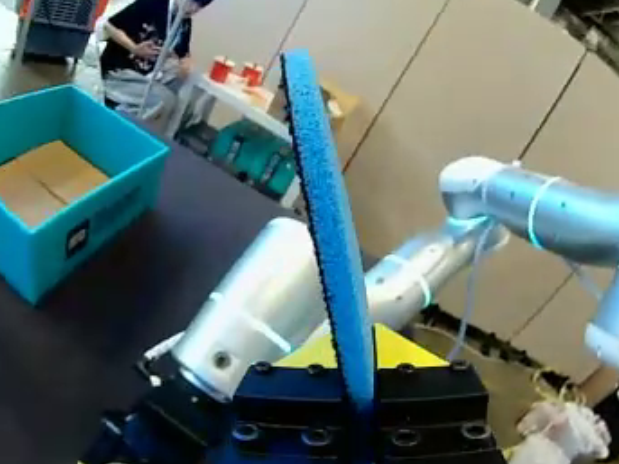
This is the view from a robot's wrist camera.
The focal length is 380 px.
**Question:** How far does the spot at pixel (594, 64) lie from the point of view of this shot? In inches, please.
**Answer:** The spot at pixel (594, 64) sits about 56.5 in away.

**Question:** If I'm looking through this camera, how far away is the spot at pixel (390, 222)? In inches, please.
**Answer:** Roughly 86.9 in.

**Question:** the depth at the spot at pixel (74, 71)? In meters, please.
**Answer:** Its depth is about 2.477 m.

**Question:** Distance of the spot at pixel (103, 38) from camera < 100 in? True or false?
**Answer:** True

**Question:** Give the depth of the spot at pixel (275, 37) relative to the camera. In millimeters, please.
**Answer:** 2120 mm from the camera.

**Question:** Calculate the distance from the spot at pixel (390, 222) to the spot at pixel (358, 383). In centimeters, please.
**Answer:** ~217.5 cm

